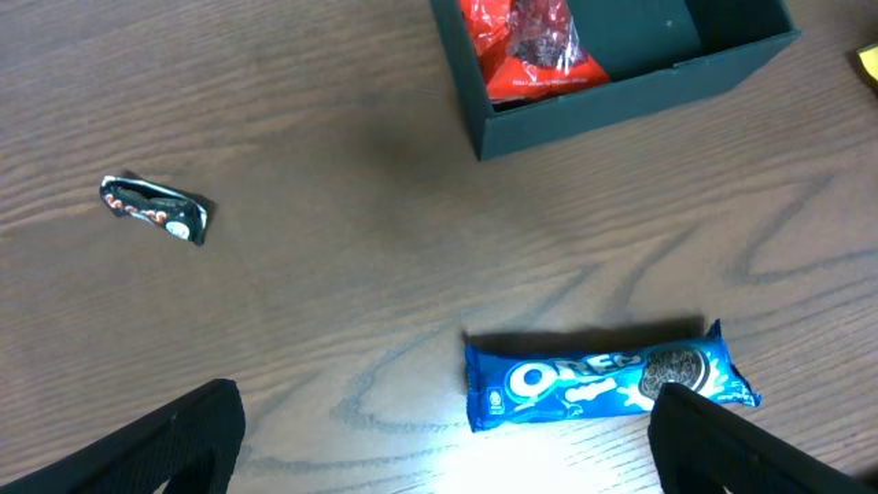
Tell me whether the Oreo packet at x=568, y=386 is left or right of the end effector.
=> For the Oreo packet at x=568, y=386, it's right.
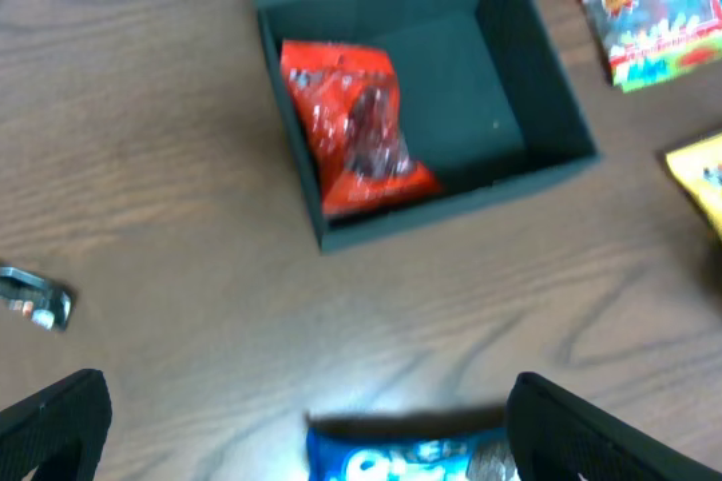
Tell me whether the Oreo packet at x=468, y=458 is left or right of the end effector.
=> For the Oreo packet at x=468, y=458, it's right.
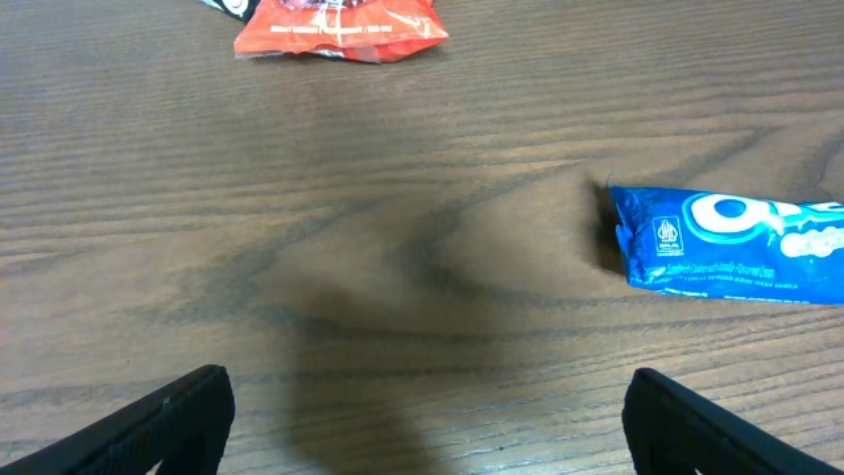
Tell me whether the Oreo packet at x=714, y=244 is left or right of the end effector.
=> For the Oreo packet at x=714, y=244, it's right.
